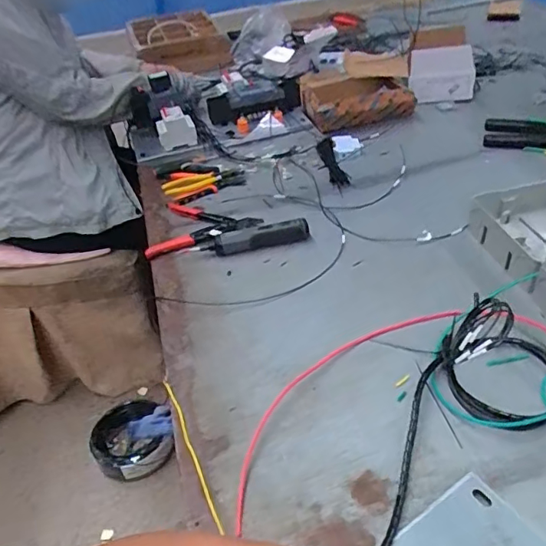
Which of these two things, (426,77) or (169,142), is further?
(426,77)

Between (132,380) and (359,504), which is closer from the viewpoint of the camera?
(359,504)

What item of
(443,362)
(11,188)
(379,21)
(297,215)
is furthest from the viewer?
(379,21)

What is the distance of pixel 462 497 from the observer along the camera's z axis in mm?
487

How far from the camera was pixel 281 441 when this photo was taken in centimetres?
56.0

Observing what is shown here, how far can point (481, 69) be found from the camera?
1371mm

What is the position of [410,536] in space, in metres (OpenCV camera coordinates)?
(0.123, 0.236, 0.459)

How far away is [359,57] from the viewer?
130.7 cm

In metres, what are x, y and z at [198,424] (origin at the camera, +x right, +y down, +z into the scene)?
(-0.086, 0.174, 0.590)

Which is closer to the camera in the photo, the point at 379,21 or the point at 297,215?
the point at 297,215

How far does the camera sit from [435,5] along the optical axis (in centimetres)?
179.8

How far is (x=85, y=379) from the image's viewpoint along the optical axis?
136.7 centimetres

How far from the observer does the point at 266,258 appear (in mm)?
813

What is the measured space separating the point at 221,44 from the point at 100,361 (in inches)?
39.93

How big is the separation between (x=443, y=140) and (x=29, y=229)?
87.4cm

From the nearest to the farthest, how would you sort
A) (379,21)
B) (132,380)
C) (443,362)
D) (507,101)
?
1. (443,362)
2. (507,101)
3. (132,380)
4. (379,21)

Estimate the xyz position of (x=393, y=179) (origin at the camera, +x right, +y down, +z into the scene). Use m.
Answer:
(0.224, -0.174, 0.958)

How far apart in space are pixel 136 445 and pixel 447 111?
1060 millimetres

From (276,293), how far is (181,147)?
0.51 metres

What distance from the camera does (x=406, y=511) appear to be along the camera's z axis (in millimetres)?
490

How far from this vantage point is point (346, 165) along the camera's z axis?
3.317 feet

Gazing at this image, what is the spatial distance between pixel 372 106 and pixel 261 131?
252 millimetres

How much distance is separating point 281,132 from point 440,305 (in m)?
0.59
